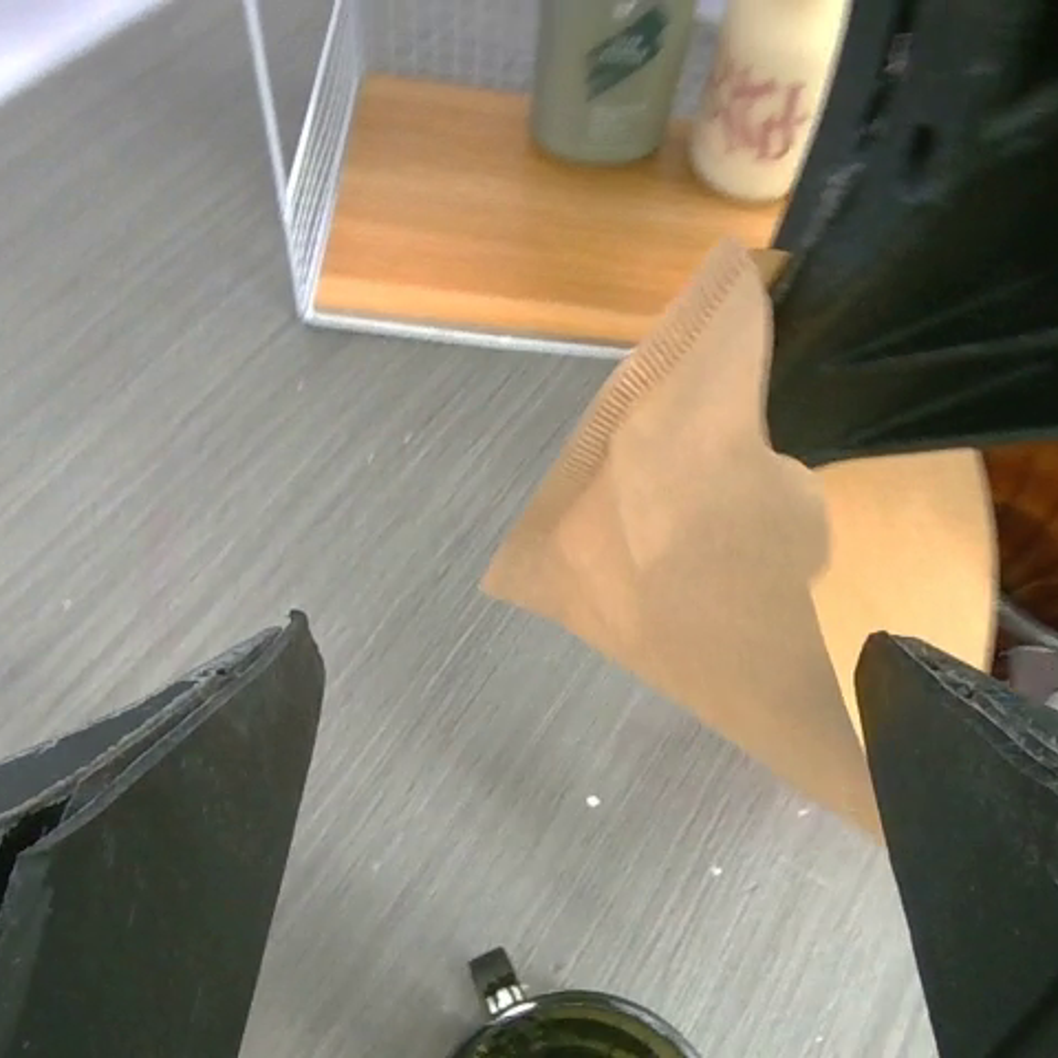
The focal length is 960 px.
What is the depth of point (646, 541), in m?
0.19
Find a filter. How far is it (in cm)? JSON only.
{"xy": [682, 530], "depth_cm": 18.2}
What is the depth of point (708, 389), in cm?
16.3
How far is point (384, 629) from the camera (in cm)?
44.8
